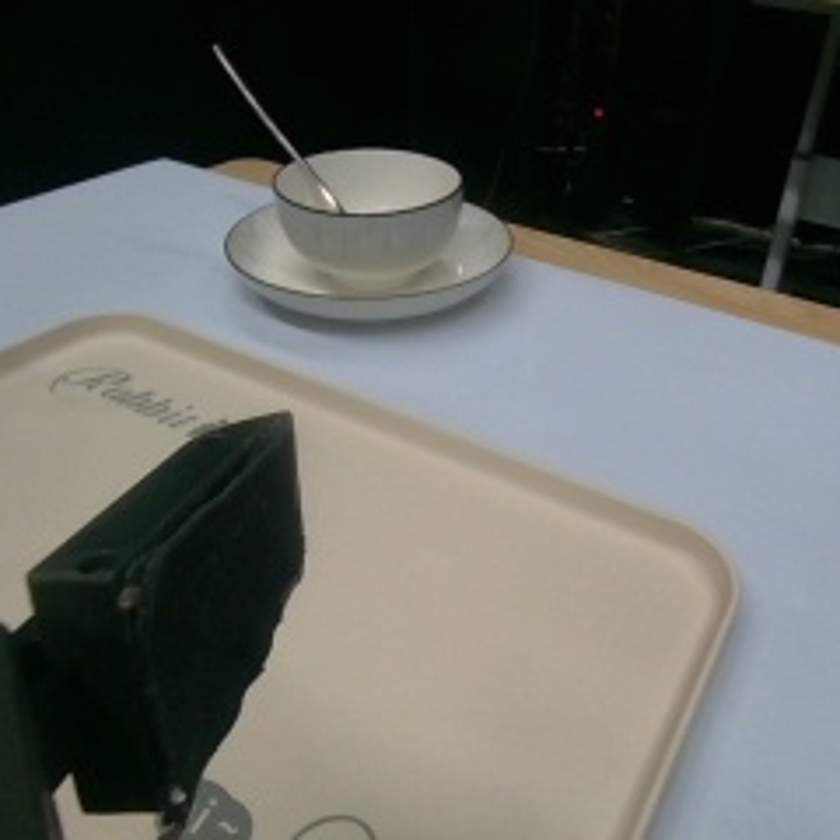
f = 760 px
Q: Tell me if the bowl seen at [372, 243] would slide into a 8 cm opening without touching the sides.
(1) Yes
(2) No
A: 2
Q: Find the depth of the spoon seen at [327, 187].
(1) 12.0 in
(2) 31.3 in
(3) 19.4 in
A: 3
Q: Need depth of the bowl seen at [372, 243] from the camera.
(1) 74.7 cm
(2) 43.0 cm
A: 2
